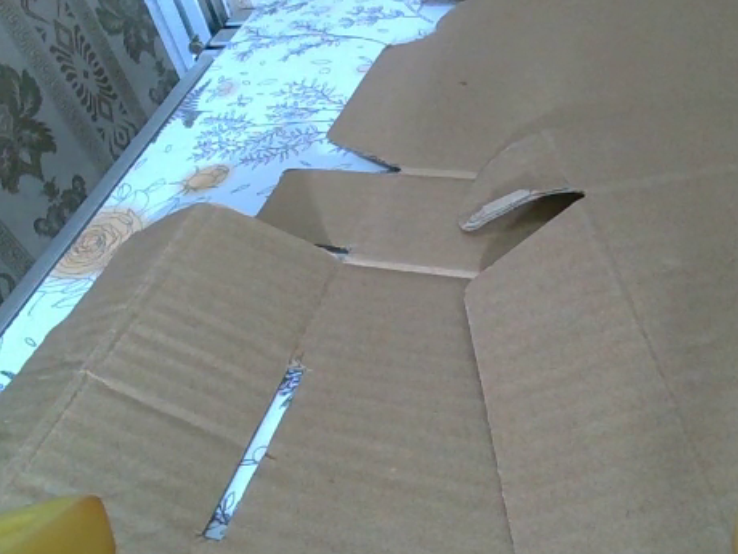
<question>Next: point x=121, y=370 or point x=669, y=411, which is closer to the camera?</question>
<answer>Point x=669, y=411</answer>
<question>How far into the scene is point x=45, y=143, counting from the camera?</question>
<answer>Approximately 368 mm</answer>
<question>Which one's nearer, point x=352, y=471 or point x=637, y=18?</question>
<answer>Point x=352, y=471</answer>
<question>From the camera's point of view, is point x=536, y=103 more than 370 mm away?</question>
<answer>Nope</answer>
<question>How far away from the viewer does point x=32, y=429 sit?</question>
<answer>Approximately 186 mm</answer>
